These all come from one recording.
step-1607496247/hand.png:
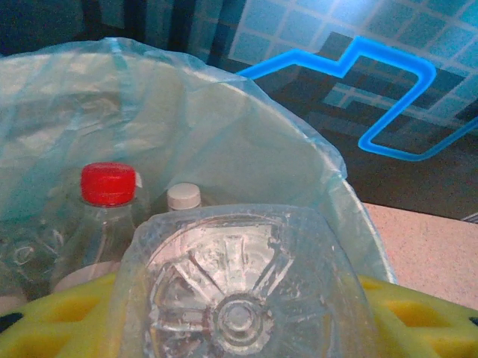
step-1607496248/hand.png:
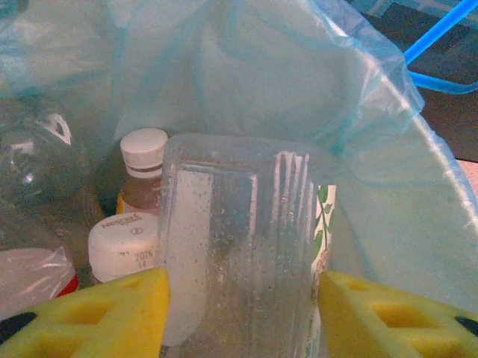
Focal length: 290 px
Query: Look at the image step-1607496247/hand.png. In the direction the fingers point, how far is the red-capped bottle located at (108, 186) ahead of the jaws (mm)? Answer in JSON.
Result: {"estimate_mm": 70}
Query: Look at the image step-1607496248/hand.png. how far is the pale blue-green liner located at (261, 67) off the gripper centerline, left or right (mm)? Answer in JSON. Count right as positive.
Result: {"right_mm": 6}
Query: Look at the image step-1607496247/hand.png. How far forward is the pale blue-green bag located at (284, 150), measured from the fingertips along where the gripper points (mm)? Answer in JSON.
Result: {"estimate_mm": 109}
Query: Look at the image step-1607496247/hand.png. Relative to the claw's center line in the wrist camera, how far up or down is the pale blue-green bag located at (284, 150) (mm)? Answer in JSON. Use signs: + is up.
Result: {"up_mm": 4}
